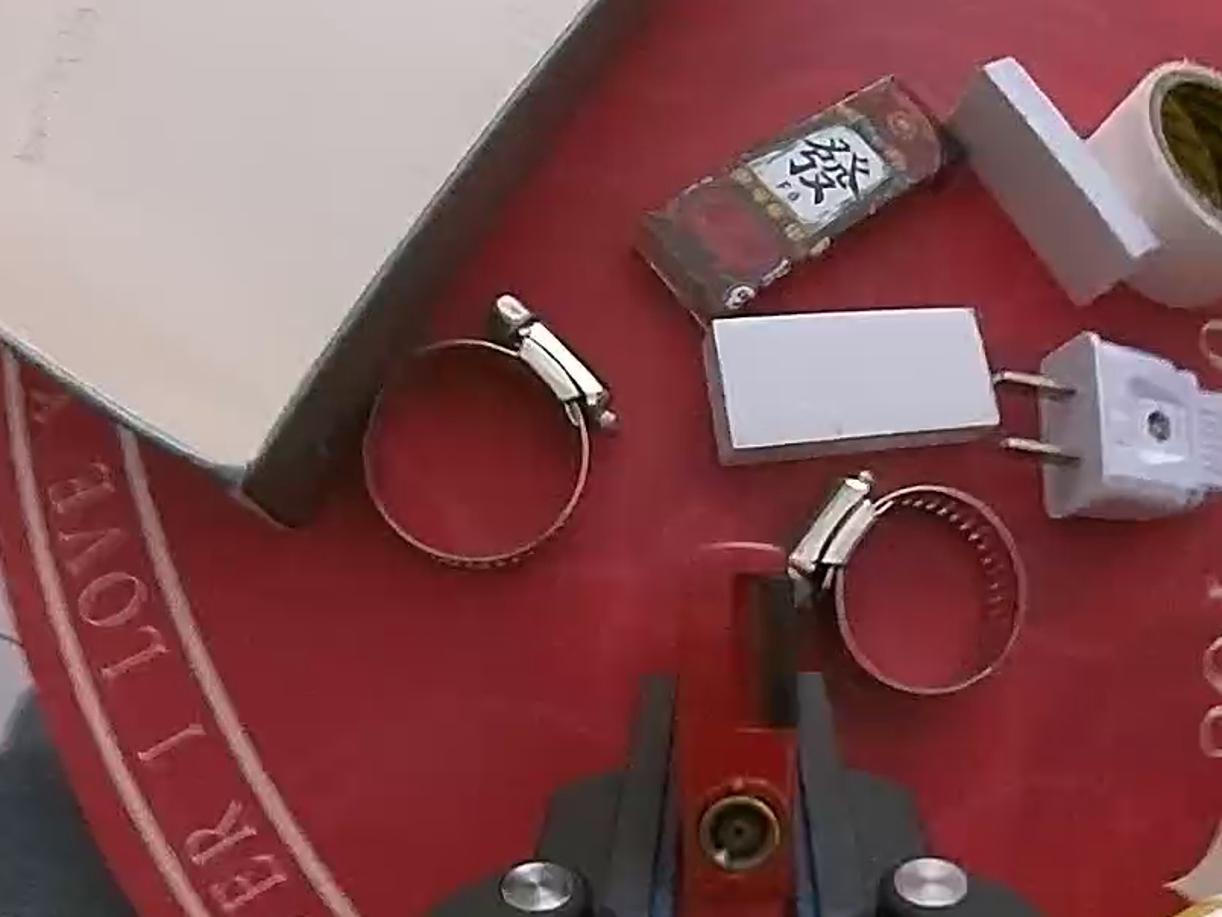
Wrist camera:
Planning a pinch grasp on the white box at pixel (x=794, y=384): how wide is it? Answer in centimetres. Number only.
2.5
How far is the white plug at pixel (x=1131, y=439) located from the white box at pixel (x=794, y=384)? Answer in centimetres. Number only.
6.3
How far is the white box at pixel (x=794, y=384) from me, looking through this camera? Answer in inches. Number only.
6.1
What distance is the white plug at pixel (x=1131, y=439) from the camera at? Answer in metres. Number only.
0.158
